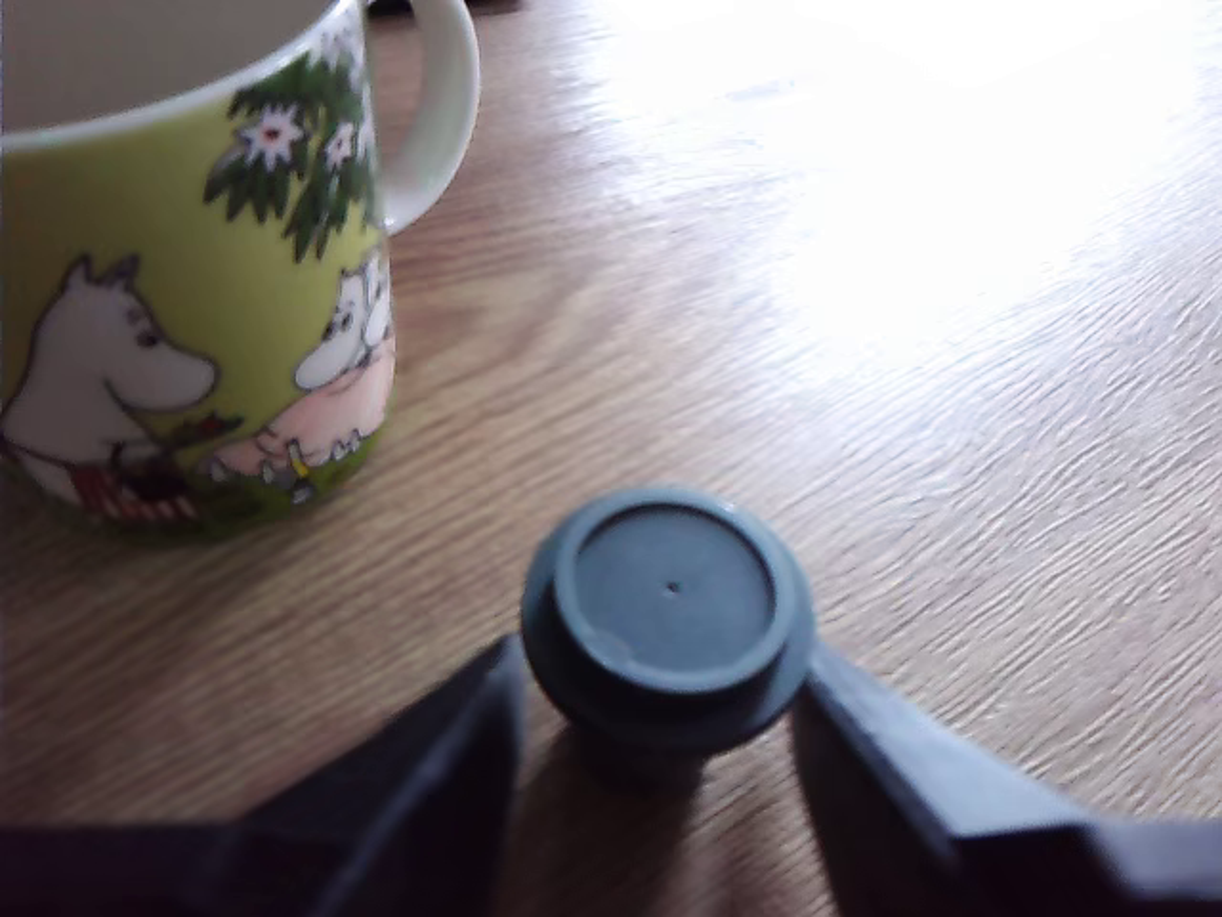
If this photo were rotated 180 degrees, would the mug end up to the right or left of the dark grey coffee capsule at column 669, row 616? right
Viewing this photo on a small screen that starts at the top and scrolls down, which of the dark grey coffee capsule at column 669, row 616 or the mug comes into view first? the mug
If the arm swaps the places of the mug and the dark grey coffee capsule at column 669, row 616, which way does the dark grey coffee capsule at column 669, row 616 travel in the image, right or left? left
